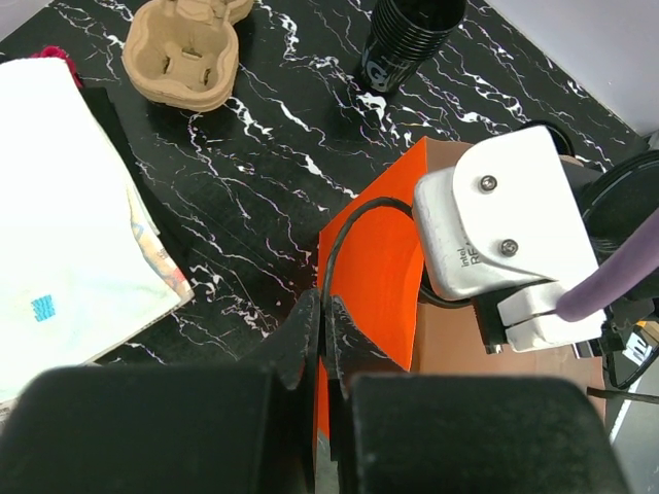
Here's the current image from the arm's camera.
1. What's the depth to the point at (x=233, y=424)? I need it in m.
roughly 0.037 m
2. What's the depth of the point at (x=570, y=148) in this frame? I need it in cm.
roughly 50.2 cm
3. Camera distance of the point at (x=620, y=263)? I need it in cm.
roughly 8.1 cm
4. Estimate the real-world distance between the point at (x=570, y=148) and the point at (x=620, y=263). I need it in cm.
roughly 50.3 cm
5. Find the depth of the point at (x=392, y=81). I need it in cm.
roughly 49.5 cm
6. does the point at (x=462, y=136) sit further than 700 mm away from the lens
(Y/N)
N
